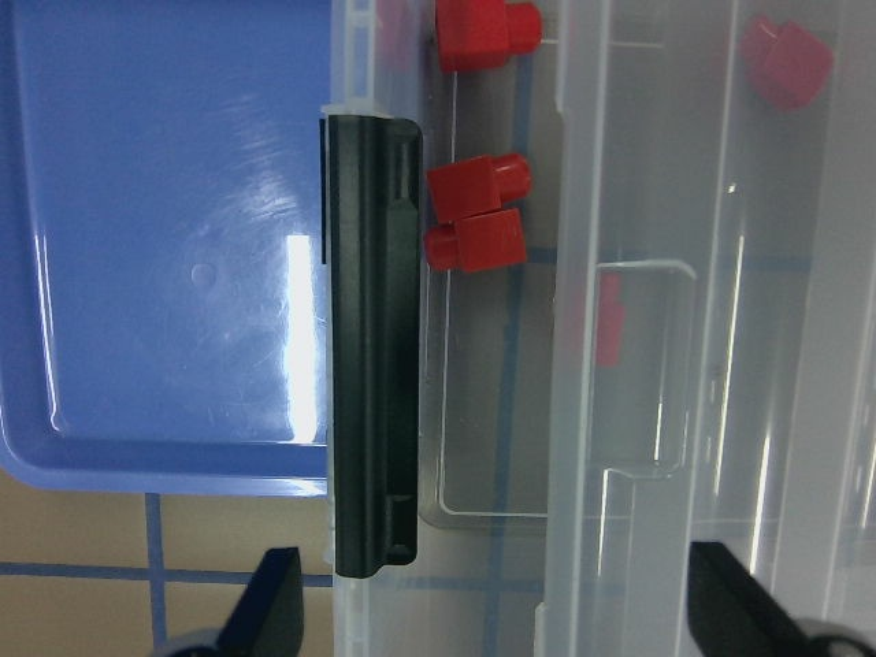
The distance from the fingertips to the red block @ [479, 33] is 269 mm.
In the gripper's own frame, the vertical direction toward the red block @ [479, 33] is up.
